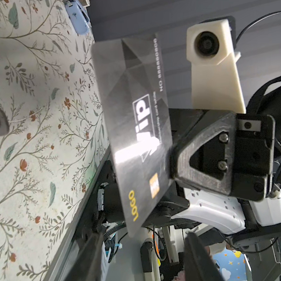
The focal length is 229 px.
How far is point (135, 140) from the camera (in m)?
0.109
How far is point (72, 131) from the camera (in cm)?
36.6
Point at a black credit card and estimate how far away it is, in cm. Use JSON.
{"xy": [134, 124], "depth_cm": 10.8}
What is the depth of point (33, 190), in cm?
24.6
